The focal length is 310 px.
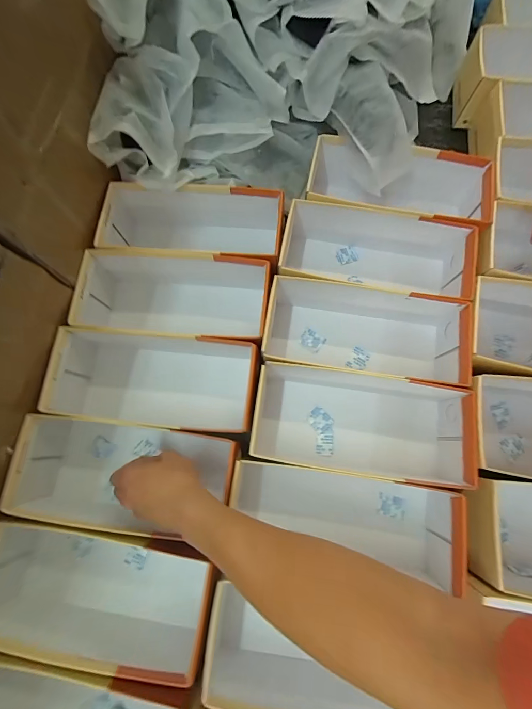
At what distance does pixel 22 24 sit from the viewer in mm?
346

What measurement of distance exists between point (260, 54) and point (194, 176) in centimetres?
19.4

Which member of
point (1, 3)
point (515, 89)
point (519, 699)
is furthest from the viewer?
point (515, 89)

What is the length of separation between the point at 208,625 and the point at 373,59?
2.740 ft

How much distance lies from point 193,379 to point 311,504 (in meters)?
0.263

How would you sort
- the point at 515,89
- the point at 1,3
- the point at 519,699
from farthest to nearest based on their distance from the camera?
the point at 515,89 > the point at 1,3 > the point at 519,699

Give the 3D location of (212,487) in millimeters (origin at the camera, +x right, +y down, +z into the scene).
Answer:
(-80, 198, 467)

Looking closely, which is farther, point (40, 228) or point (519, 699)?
point (40, 228)

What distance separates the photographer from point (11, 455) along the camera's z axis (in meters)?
0.400

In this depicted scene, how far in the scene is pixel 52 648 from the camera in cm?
38.2

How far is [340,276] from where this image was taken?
1.802 feet

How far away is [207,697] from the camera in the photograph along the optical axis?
341 mm

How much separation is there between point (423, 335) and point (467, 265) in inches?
4.72

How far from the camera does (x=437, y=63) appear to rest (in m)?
0.628

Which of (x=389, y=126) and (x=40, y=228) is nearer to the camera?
(x=40, y=228)

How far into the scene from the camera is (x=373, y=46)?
47.2 cm

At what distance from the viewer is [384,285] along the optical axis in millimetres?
546

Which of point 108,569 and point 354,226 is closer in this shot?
point 108,569

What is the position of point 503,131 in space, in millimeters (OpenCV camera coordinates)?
(421, -395, 557)

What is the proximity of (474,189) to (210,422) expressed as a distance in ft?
2.004

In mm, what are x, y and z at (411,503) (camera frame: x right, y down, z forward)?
(209, 215, 453)

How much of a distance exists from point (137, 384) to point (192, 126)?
0.412 m

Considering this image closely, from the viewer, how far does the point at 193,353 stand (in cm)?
52.1
